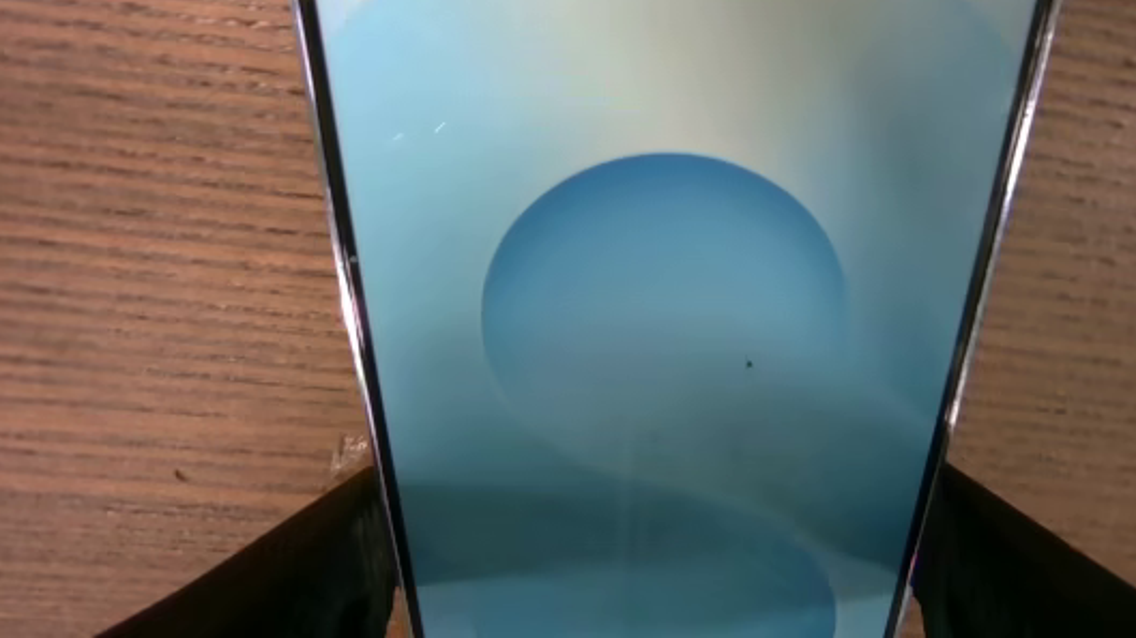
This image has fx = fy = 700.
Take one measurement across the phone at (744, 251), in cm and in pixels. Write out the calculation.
True span ≈ 7.3 cm
Edge pixels: (336, 251), (993, 251)
Span in pixels = 993 − 336 = 657 px
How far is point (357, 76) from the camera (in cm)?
6.8
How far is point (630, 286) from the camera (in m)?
0.076
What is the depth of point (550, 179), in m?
0.072
